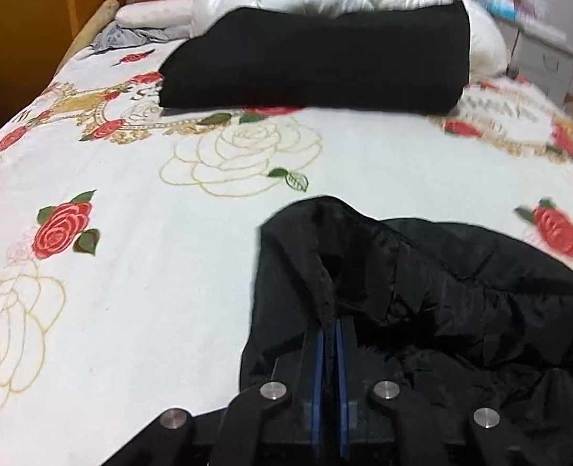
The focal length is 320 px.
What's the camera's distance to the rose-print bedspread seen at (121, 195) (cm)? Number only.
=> 33.2
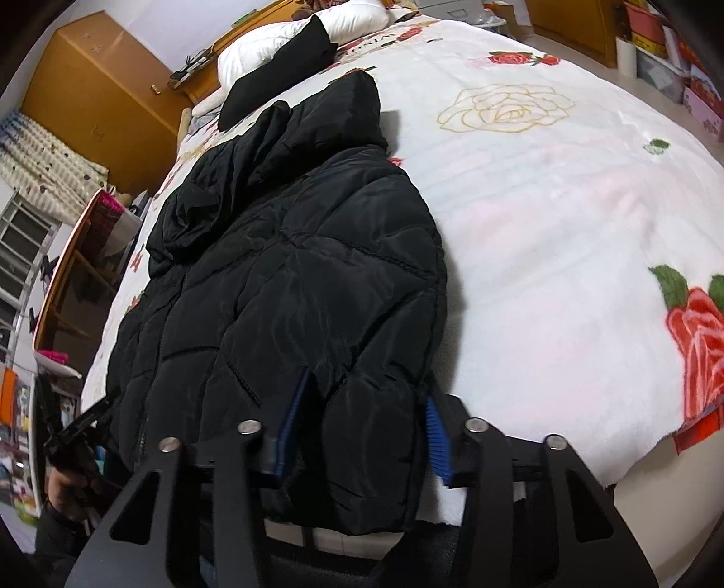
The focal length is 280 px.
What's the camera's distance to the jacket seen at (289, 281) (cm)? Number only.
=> 14.5
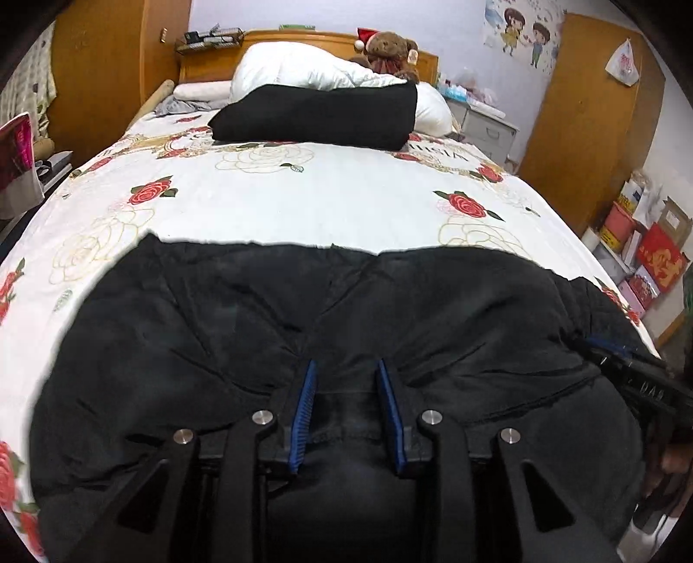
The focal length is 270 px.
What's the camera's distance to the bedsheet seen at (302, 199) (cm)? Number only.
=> 35.9
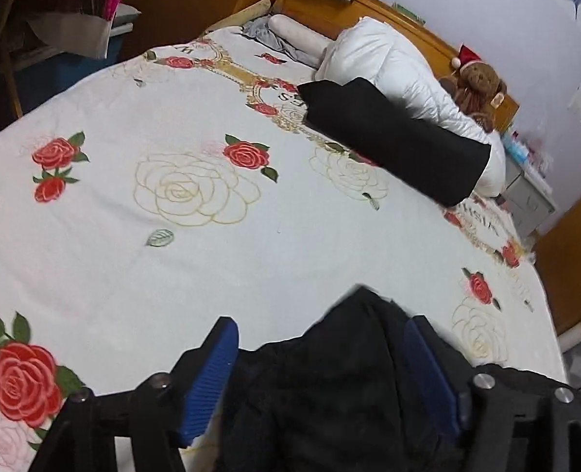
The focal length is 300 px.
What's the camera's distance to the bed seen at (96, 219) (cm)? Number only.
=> 32.0
